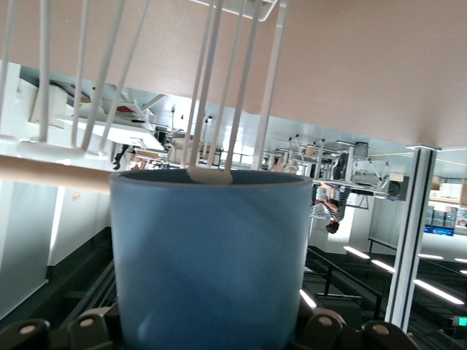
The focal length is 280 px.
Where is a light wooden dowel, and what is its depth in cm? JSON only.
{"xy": [15, 169], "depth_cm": 14.8}
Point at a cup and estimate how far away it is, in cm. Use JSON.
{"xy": [209, 255], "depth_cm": 8.8}
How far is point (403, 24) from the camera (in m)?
0.23
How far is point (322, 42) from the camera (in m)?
0.28
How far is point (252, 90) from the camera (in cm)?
46.1
